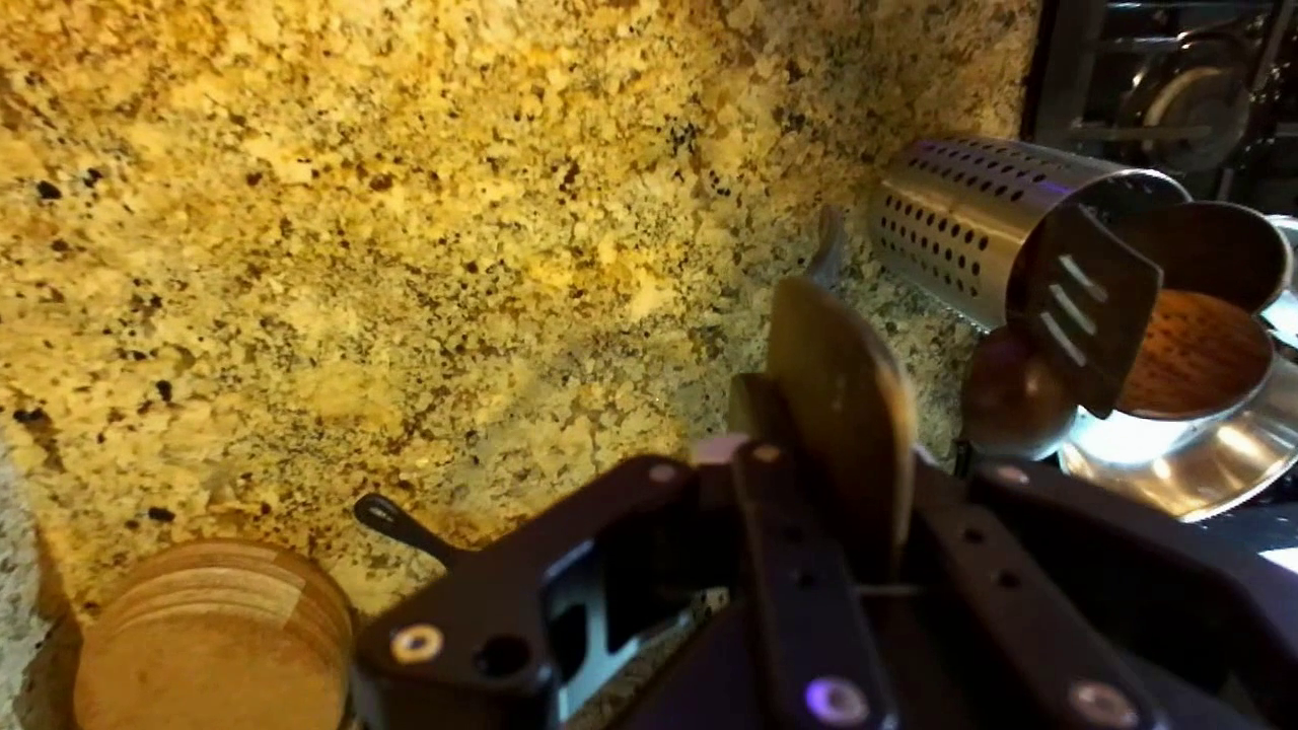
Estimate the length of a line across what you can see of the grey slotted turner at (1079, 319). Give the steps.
True size ≈ 7.4 cm
Opposite edges: (1059, 377), (1110, 233)
Size in pixels = √((1110 - 1059)² + (377 - 233)²) = 153 px
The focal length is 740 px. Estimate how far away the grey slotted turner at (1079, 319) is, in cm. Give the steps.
Distance from the camera = focal length × true size / size in pixels = 740 × 7.4 / 153 = 35.8 cm
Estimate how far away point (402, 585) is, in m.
0.626
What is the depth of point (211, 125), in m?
0.473
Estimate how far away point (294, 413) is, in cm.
55.4
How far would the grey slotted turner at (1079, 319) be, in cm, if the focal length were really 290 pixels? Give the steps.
Distance from the camera = focal length × true size / size in pixels = 290 × 7.4 / 153 = 14.0 cm
